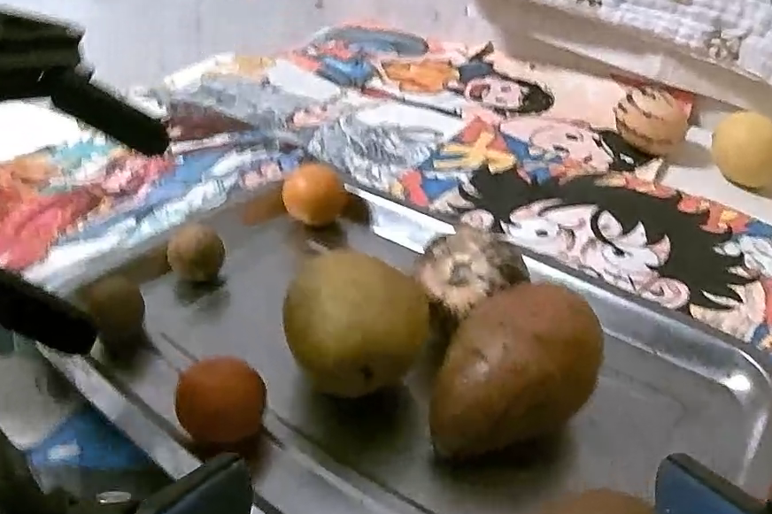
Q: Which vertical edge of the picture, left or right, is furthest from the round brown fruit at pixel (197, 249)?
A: right
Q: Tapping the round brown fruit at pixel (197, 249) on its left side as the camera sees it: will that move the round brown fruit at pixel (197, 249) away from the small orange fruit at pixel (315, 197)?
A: no
